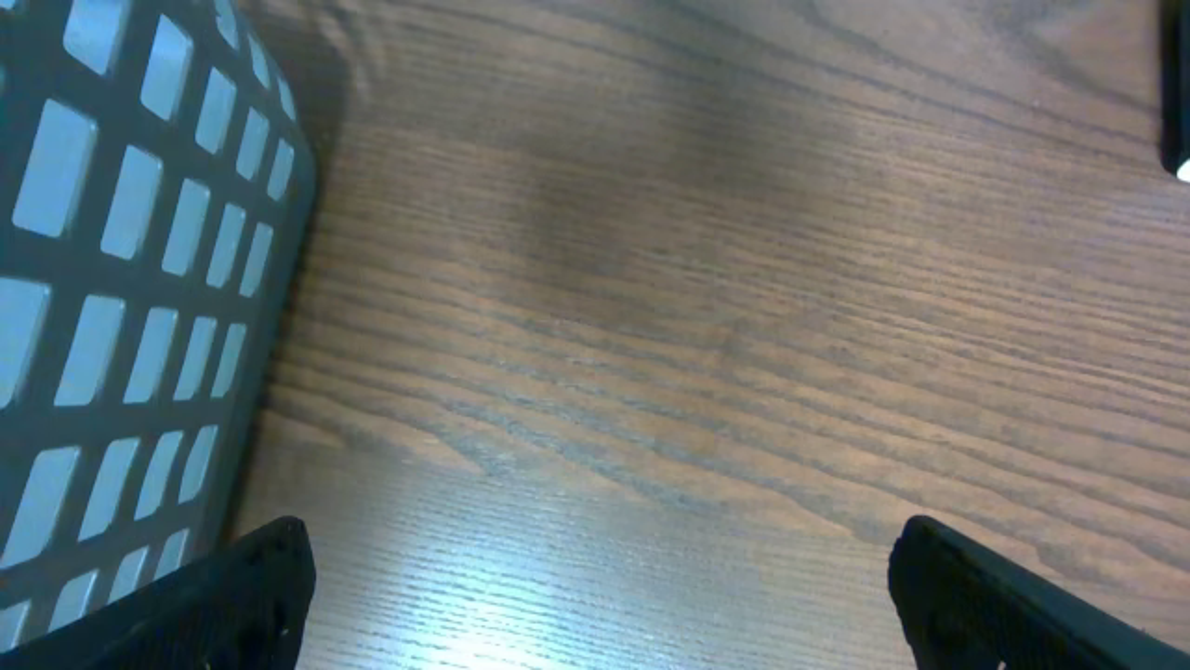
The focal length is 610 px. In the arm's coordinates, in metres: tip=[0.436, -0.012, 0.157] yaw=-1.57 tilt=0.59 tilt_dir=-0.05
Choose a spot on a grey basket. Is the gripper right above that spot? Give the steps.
Grey basket: at (158, 160)
Going straight down, the gripper lands at: (583, 466)
Gap right in the picture ≈ -0.108 m
Gap up in the picture ≈ 0.082 m
Picture right, in the arm's axes = (cos(yaw), sin(yaw)) = (cos(-1.57), sin(-1.57)) = (0.001, -1.000)
Picture up, in the arm's axes = (-sin(yaw), cos(yaw)) = (1.000, 0.001)
Move = gap right · picture right + gap up · picture up = -0.108 · (0.001, -1.000) + 0.082 · (1.000, 0.001) = (0.082, 0.108) m
Goal = tip + move = (0.436, -0.012) + (0.082, 0.108) = (0.518, 0.096) m
Distance to move = √(0.082² + 0.108²) = 0.136 m
Lined up (within 0.02 m)? 0.136 ≥ 0.02, so no
